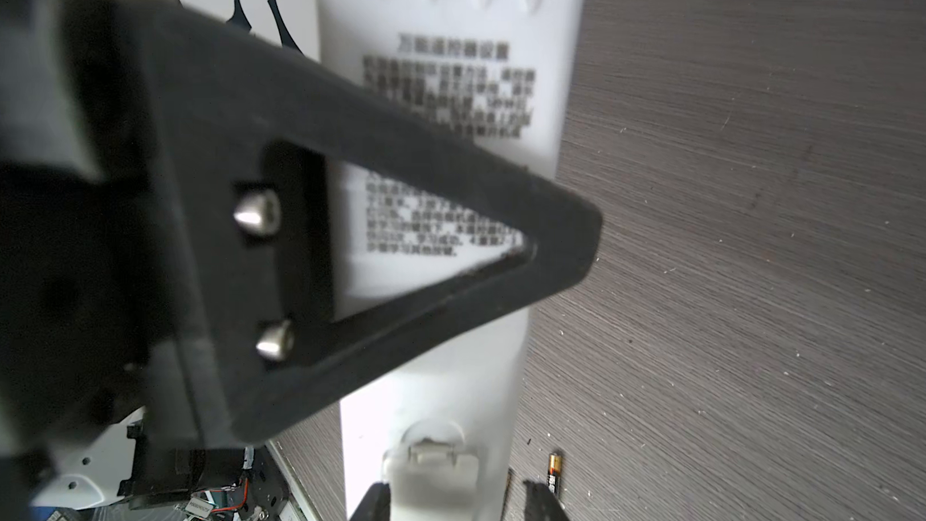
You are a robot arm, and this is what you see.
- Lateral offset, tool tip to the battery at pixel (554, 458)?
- right: 8.0 centimetres
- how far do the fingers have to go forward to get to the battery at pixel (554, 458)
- roughly 15.9 centimetres
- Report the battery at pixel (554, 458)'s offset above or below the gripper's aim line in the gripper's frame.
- down: 17.6 centimetres
